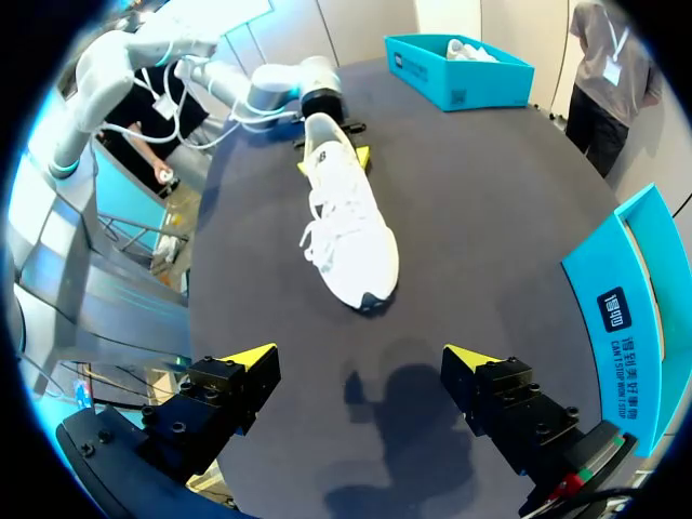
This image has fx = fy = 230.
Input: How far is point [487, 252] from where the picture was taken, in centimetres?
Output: 28.4 cm
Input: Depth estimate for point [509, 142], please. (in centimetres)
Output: 35.4 cm
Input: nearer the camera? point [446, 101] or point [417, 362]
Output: point [417, 362]
